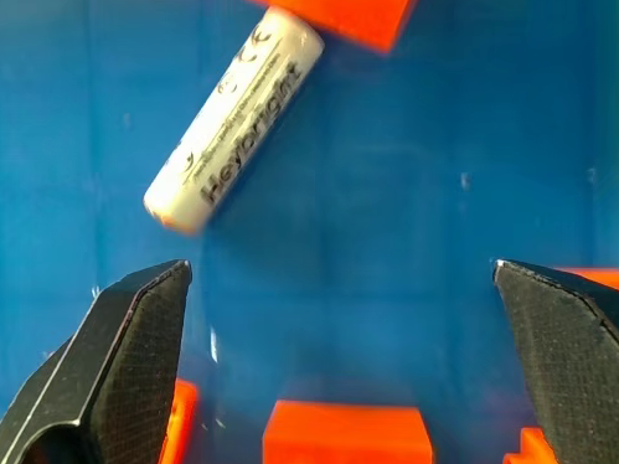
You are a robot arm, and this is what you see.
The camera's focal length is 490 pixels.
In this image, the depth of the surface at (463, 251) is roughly 11 cm.
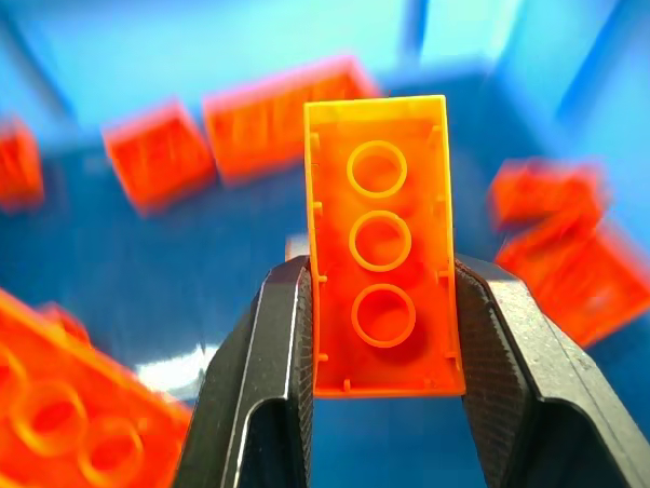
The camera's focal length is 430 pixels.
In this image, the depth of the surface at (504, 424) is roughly 6 cm.
